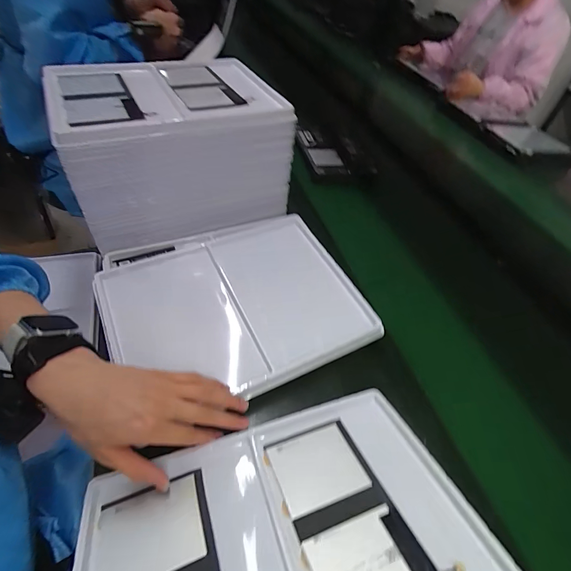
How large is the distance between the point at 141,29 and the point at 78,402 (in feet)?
2.56

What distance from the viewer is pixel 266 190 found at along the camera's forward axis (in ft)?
1.90

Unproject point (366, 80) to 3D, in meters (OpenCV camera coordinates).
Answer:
(0.327, -0.830, 1.377)

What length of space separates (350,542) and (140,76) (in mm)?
675

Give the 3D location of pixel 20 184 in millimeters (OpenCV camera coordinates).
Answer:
(-818, -311, 1053)

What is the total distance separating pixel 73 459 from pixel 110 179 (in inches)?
14.45

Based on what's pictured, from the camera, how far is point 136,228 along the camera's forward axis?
1.697ft

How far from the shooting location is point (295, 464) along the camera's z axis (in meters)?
0.34

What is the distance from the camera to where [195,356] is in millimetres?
471

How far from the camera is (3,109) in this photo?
2.707 ft

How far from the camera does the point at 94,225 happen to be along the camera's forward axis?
1.585ft

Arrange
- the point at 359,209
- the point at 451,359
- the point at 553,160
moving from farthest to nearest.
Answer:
the point at 553,160 → the point at 359,209 → the point at 451,359

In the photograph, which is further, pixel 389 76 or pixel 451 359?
pixel 389 76

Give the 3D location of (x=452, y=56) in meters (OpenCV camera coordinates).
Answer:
(0.809, -1.110, 1.647)

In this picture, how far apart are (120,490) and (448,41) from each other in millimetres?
2059

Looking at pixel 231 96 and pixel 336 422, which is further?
pixel 231 96

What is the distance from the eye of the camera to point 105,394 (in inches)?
12.09

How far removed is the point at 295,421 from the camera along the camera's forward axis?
38.0 centimetres

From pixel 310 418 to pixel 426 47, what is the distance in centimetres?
173.0

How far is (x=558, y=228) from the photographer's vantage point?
890mm

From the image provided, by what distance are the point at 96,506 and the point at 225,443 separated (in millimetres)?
126

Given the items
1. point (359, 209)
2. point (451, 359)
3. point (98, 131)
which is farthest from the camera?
point (359, 209)

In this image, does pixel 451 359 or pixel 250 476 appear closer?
pixel 250 476
